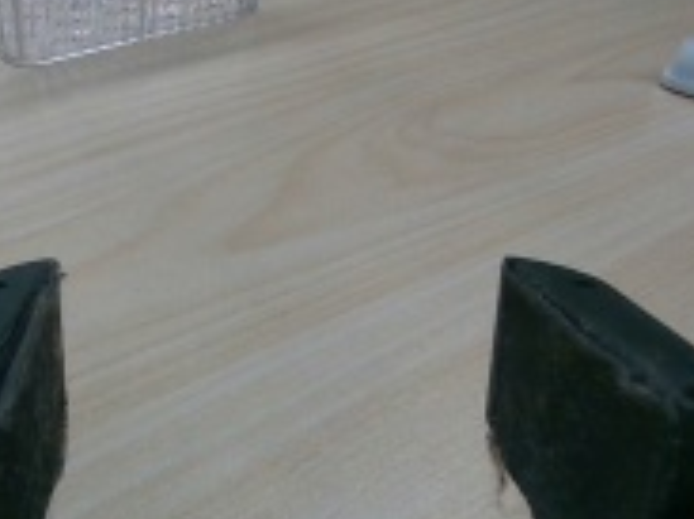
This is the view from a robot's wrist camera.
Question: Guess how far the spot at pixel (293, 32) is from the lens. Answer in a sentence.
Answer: Measured from the camera, the spot at pixel (293, 32) is 29.8 cm away.

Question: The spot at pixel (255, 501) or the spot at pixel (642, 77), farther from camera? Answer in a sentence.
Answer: In terms of distance to the camera, between the spot at pixel (255, 501) and the spot at pixel (642, 77) the larger belongs to the spot at pixel (642, 77).

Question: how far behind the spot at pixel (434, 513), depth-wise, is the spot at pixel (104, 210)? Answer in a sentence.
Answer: The difference in camera distance, the spot at pixel (104, 210) minus the spot at pixel (434, 513), is 4.9 cm.

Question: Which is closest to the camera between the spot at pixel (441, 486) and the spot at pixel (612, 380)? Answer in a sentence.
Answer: Comparing how far the spot at pixel (441, 486) and the spot at pixel (612, 380) are from the camera, the nearer is the spot at pixel (612, 380).

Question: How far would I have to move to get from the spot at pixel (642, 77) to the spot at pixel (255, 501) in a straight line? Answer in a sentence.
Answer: The segment joining the spot at pixel (642, 77) and the spot at pixel (255, 501) has a length of 23.3 cm.

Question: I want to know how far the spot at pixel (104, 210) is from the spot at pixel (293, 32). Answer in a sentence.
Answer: The 3D distance between the spot at pixel (104, 210) and the spot at pixel (293, 32) comes to 12.7 cm.

